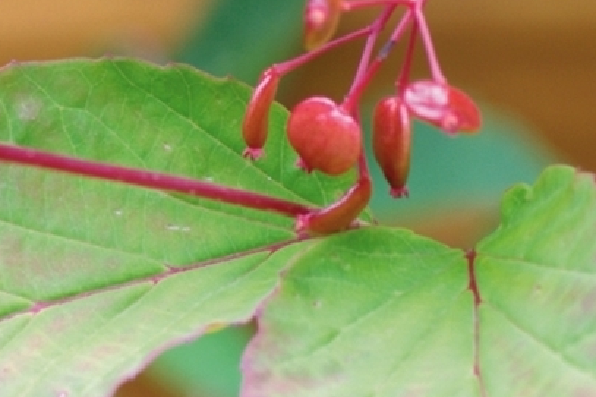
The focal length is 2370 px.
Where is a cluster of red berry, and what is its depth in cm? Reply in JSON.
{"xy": [339, 119], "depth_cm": 19.5}
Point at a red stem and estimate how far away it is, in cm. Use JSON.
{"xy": [100, 172], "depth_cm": 19.0}
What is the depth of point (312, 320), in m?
0.19
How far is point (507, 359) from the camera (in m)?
0.19
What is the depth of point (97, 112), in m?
0.21
